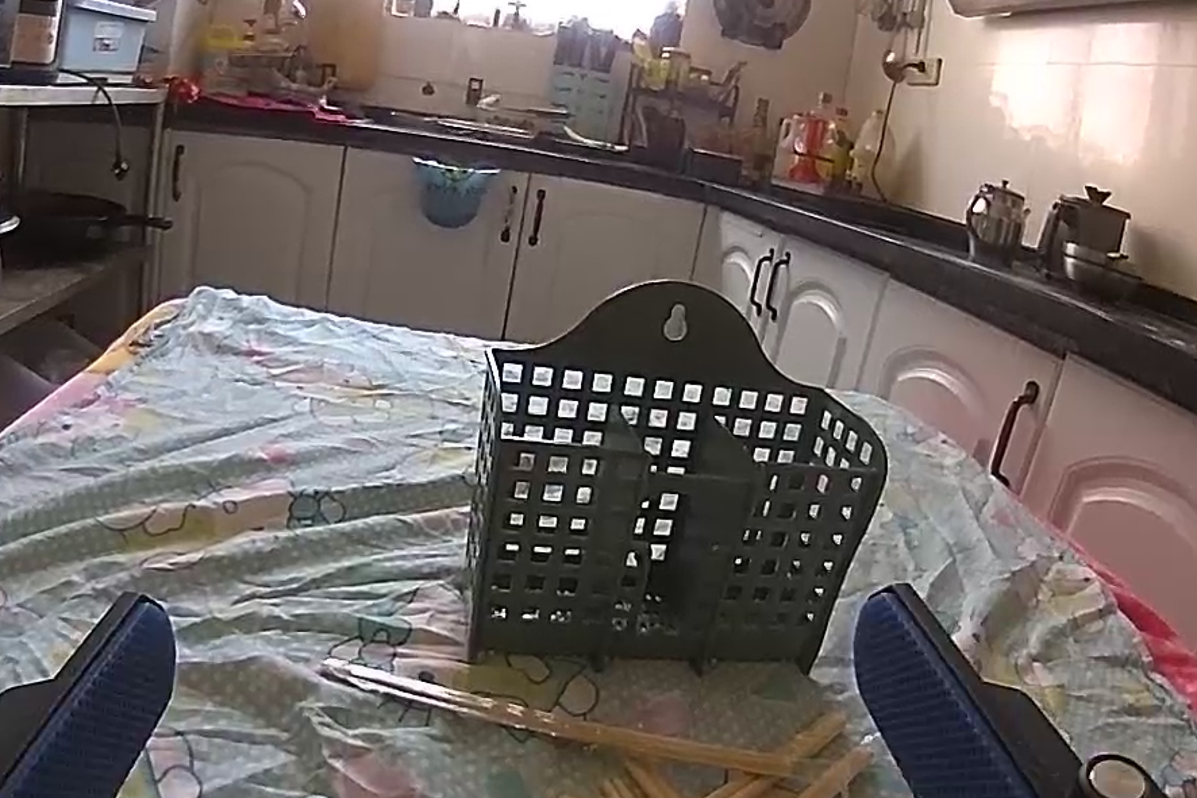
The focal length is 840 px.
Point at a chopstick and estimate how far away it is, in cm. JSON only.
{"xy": [566, 729], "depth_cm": 30.5}
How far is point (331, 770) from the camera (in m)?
0.27
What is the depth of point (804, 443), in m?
0.40
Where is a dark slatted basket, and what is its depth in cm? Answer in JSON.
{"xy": [672, 497], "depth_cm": 35.5}
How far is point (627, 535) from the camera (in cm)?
33.9
